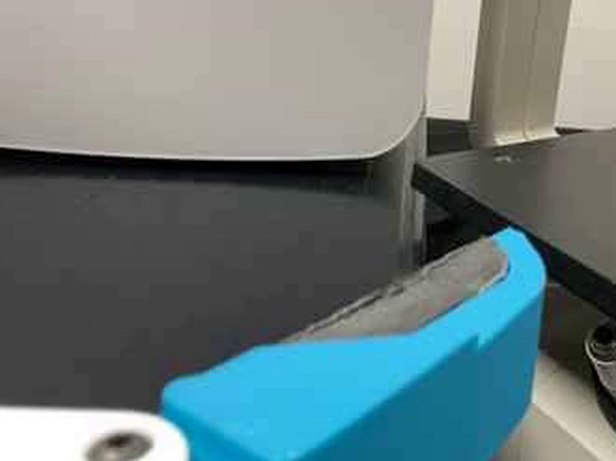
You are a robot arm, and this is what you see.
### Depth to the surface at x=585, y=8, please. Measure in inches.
about 29.0 inches

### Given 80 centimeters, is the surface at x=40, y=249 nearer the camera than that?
yes

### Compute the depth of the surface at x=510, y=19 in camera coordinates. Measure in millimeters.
about 393 millimeters

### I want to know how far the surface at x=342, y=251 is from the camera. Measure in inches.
about 14.4 inches

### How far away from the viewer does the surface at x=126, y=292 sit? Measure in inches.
about 13.4 inches

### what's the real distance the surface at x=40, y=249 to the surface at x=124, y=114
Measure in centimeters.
about 8.4 centimeters

